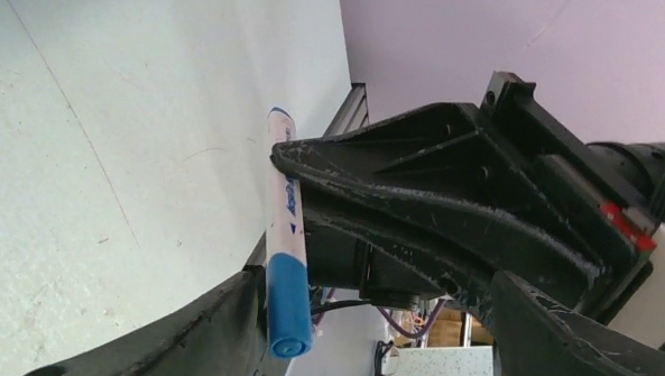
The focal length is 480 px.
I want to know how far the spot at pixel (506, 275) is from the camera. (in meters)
0.127 m.
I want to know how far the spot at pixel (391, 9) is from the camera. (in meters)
0.643 m.
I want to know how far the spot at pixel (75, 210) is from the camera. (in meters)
0.240 m.
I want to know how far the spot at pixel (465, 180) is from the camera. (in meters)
0.183 m.
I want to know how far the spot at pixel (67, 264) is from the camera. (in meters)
0.236 m.
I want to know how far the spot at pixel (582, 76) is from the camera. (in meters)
0.621 m.
